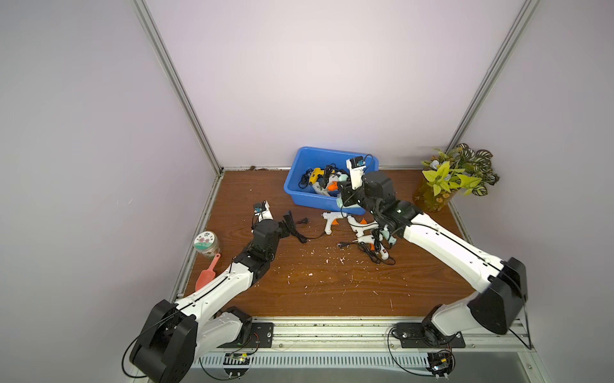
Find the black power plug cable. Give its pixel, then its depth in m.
(288, 222), 0.770 m
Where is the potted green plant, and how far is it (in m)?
(445, 174), 0.884 m
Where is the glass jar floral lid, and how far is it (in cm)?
(207, 243), 88.1 cm
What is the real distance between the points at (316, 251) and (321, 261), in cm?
4.7
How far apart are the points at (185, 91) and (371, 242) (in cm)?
97.8
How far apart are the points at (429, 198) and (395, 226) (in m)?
0.610
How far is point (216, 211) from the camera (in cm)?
111.0
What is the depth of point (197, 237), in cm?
89.9
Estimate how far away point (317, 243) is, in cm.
97.0
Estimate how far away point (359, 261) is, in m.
0.916
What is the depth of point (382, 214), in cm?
57.2
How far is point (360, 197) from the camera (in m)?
0.653
